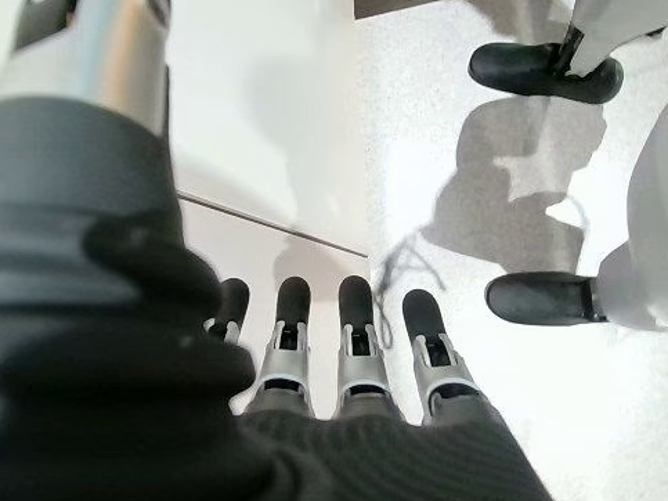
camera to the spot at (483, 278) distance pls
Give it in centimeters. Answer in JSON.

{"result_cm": 61.8}

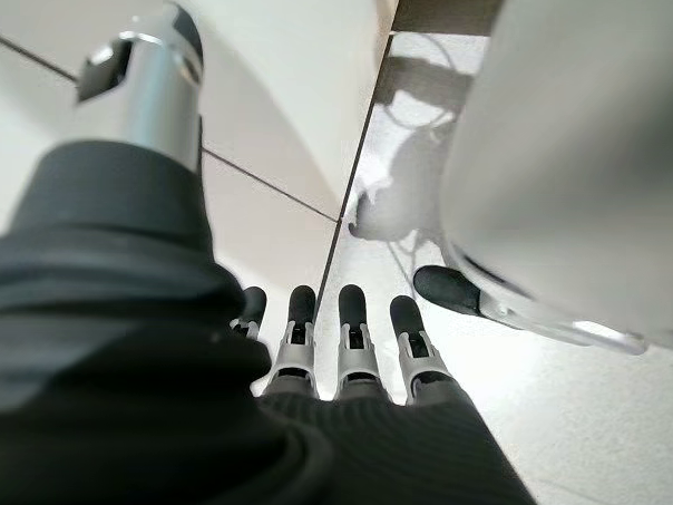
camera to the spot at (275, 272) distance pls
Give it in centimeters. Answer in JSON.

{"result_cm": 41.9}

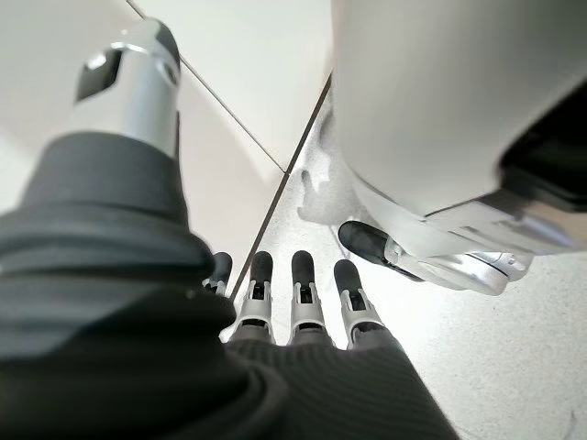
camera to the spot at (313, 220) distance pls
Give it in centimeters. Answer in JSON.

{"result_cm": 65.4}

